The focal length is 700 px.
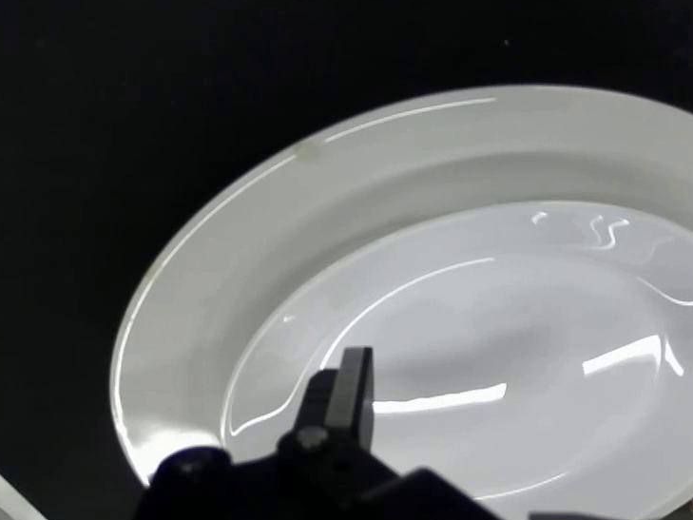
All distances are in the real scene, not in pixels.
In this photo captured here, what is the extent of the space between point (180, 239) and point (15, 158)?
0.047 metres

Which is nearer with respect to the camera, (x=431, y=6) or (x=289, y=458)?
(x=289, y=458)

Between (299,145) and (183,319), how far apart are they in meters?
0.068

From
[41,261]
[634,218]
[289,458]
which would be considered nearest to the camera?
[289,458]

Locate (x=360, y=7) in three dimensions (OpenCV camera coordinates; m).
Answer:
(0.004, -0.061, 0.171)

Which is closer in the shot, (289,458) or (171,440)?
(289,458)

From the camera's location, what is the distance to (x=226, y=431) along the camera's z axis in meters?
0.235

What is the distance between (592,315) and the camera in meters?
0.227

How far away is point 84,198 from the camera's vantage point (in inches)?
7.96

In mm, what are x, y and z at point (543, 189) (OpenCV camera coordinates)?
(53, -19, 183)

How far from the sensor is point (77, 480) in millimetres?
286

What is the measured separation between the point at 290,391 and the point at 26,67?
0.119 metres

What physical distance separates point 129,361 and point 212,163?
6.6 cm

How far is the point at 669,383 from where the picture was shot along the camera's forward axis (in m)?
0.248

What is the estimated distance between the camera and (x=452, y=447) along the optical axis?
0.269 m

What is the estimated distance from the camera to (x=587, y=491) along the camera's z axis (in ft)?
0.926

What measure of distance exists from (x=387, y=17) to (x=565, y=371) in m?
0.142

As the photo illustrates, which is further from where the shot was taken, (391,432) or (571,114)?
(391,432)

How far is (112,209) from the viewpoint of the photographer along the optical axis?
0.673 ft

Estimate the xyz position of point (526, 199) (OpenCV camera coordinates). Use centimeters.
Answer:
(4.9, -1.7, 18.5)

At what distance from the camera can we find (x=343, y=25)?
17.4cm

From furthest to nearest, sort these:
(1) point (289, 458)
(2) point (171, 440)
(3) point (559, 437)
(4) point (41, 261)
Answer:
(3) point (559, 437) → (2) point (171, 440) → (4) point (41, 261) → (1) point (289, 458)

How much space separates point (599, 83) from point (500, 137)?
0.040 m
